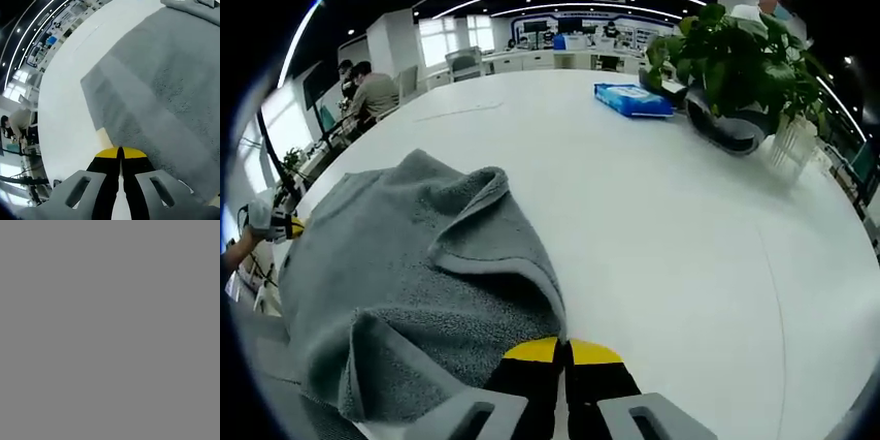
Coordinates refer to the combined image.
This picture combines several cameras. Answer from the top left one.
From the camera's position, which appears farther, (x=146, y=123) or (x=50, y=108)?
(x=50, y=108)

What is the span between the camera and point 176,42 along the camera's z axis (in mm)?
103

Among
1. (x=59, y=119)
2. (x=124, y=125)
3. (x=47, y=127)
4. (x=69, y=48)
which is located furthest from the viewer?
(x=69, y=48)

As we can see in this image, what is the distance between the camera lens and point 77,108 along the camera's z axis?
0.220 meters

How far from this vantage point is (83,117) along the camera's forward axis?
0.198 metres

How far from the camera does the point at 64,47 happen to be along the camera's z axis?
0.615 m

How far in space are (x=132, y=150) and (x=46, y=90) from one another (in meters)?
0.612

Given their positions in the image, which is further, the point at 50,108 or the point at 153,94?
the point at 50,108

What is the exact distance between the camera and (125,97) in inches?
5.71

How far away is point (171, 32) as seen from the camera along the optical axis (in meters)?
0.111

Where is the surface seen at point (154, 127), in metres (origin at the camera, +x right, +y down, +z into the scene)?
(0.053, 0.022, 0.108)

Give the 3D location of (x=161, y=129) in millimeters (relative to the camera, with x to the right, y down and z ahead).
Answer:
(60, 24, 102)

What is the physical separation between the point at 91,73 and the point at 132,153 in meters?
0.196

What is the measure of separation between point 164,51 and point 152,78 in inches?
2.21

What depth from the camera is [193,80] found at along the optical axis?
0.083m

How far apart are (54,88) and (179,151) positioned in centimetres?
47.5

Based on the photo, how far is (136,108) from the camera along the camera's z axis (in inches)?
5.08
